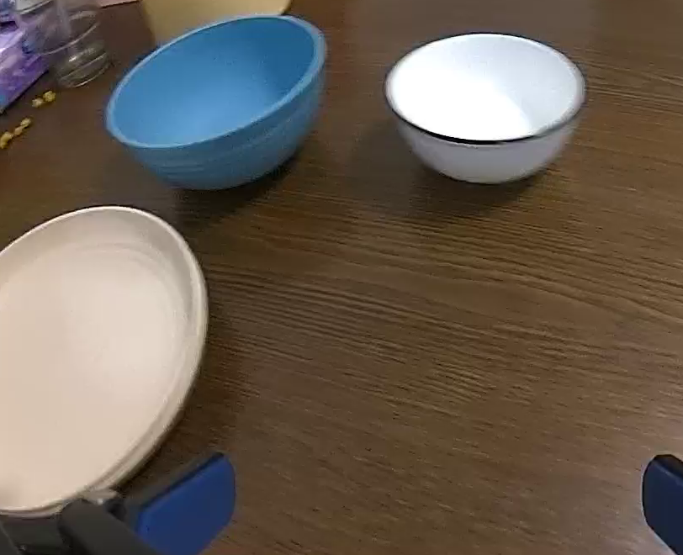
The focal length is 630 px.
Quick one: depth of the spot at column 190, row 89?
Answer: As far as I can tell, the spot at column 190, row 89 is 44.7cm from the camera.
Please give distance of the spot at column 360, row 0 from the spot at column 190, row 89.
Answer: The distance separating the spot at column 360, row 0 and the spot at column 190, row 89 is roughly 21.6cm.
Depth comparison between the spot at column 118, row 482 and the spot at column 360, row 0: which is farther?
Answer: Of the spot at column 118, row 482 and the spot at column 360, row 0, the one farther from the camera is the spot at column 360, row 0.
